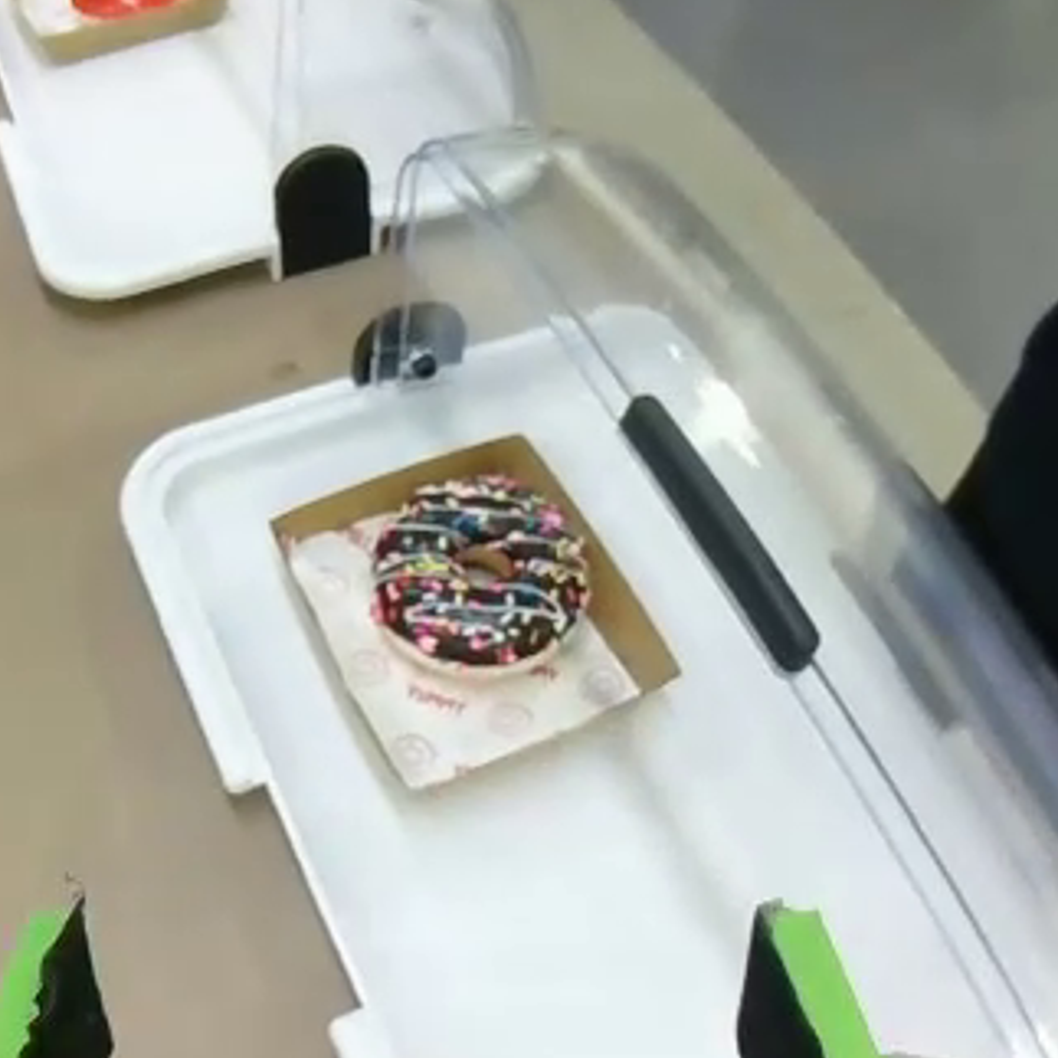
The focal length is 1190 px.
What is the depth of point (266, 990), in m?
0.442
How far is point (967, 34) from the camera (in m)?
2.474
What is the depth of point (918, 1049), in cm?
42.7
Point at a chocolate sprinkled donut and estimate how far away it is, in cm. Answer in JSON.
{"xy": [479, 565], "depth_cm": 50.2}
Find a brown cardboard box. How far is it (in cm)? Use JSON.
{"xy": [86, 40], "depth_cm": 72.1}
